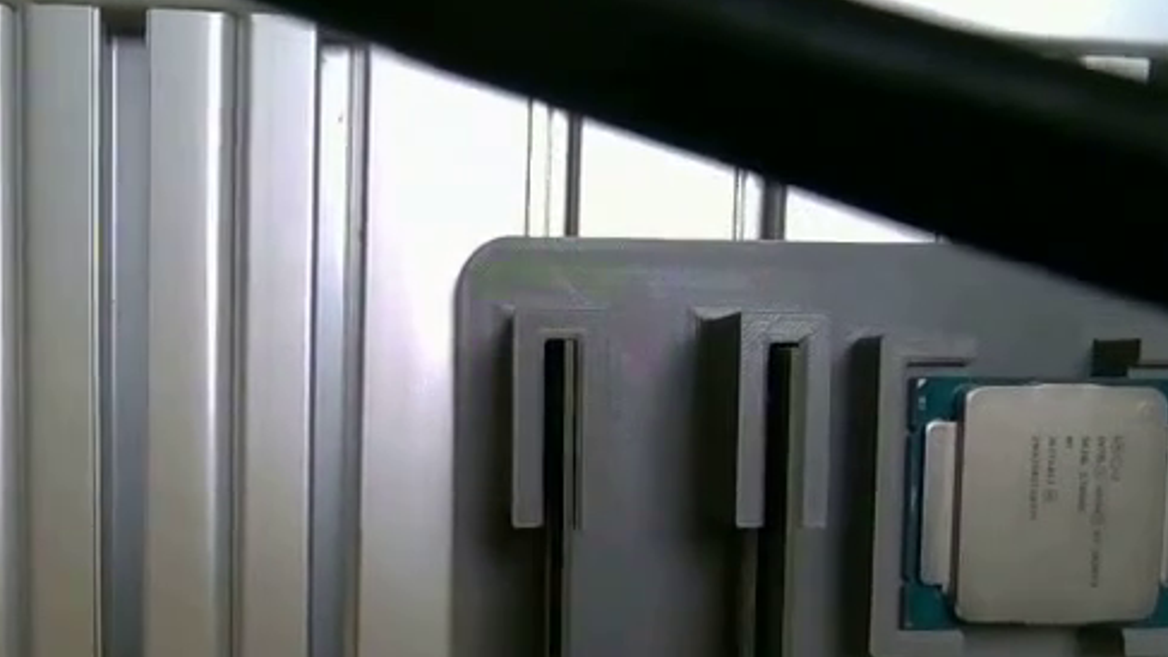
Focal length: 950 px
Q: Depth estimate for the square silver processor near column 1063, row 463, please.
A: The camera is separated from the square silver processor near column 1063, row 463 by 163 mm.
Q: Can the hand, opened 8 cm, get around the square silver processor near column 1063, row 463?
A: Yes
